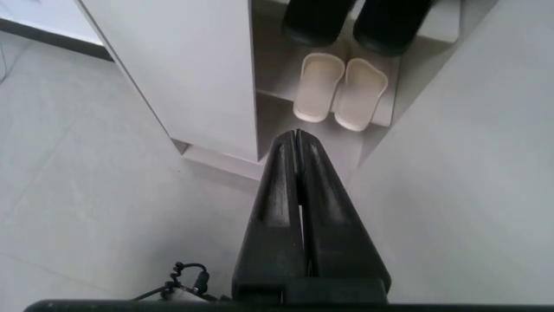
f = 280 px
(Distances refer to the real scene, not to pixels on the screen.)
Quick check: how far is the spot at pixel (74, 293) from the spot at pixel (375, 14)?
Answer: Best guess: 98.7 cm.
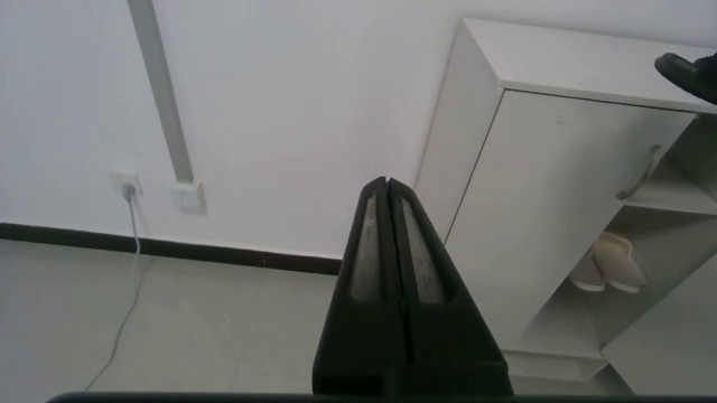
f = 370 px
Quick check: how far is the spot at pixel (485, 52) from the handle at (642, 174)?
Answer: Best guess: 27.1 cm.
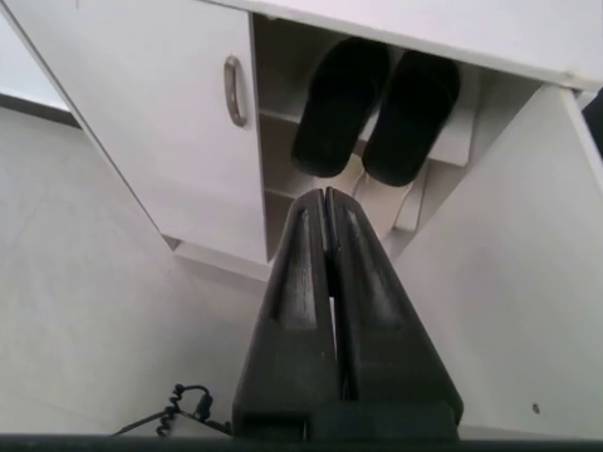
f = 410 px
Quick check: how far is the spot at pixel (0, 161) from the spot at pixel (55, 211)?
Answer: Best guess: 24.9 cm.
